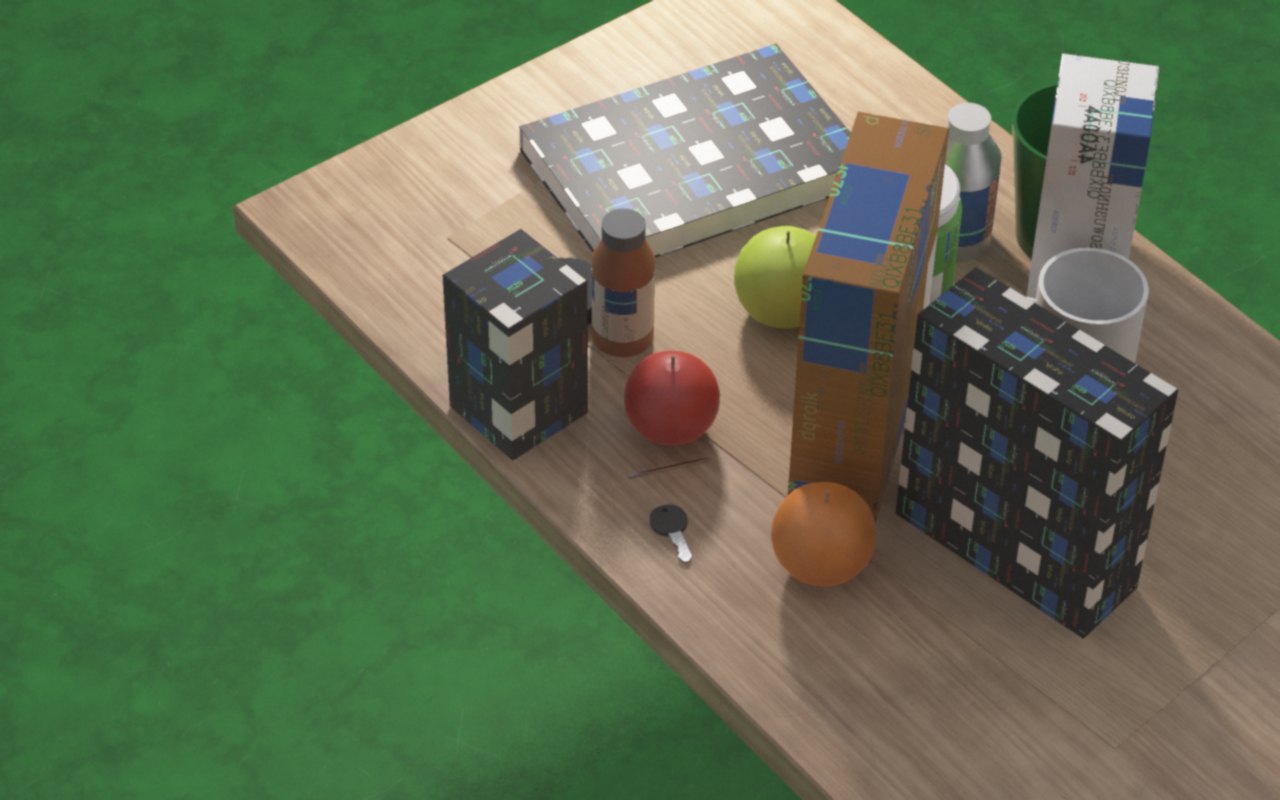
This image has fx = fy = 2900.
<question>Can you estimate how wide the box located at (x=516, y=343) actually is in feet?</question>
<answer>0.3</answer>
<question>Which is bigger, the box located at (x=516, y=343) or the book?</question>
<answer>book</answer>
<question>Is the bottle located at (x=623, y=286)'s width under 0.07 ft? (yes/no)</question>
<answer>No</answer>
